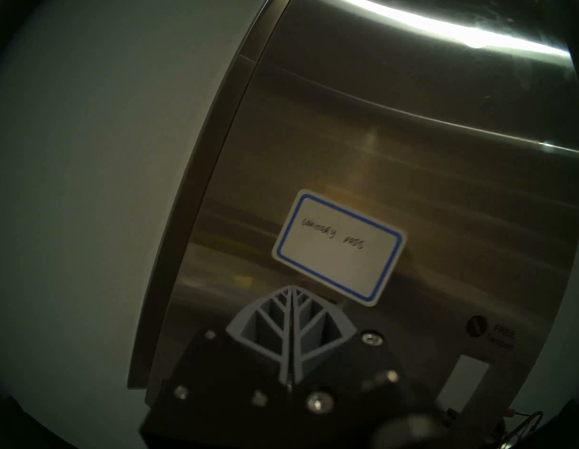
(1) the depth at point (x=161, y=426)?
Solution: 43mm
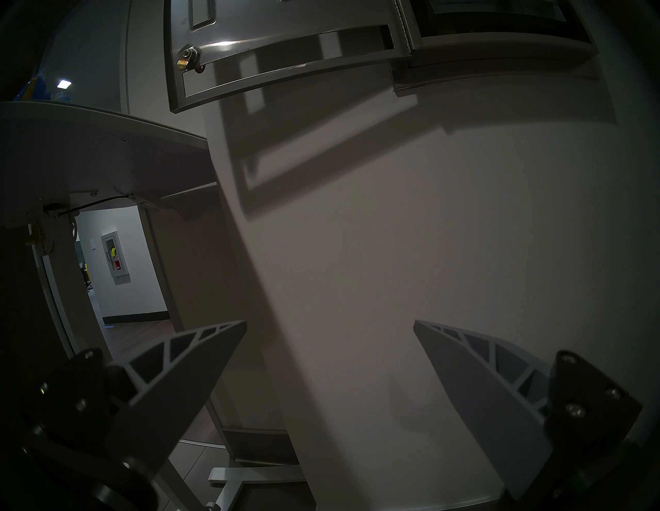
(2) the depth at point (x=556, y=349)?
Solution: 341mm
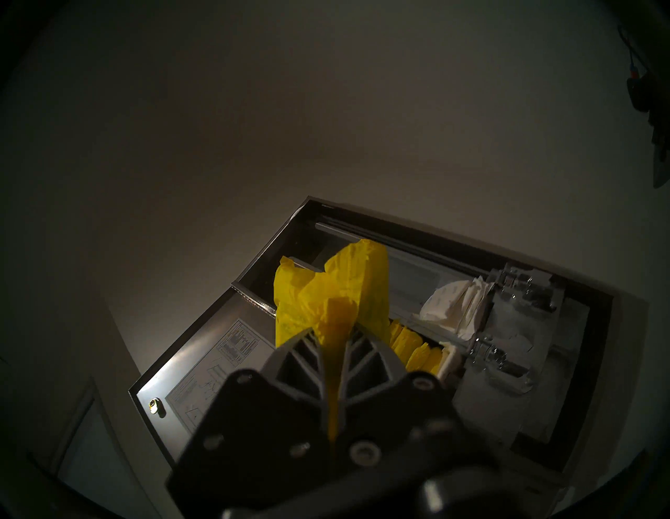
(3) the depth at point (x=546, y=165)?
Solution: 487mm
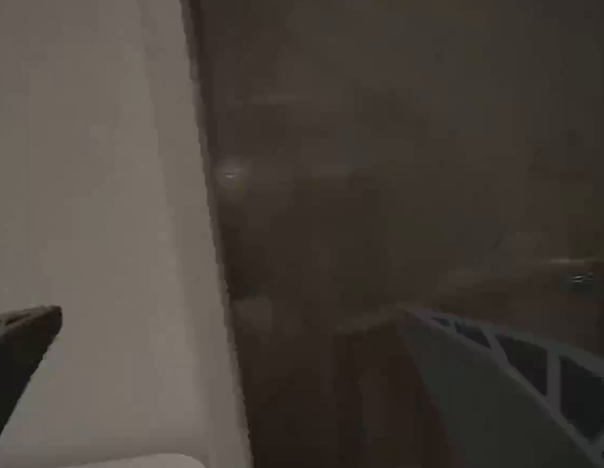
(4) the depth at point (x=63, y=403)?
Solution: 487mm
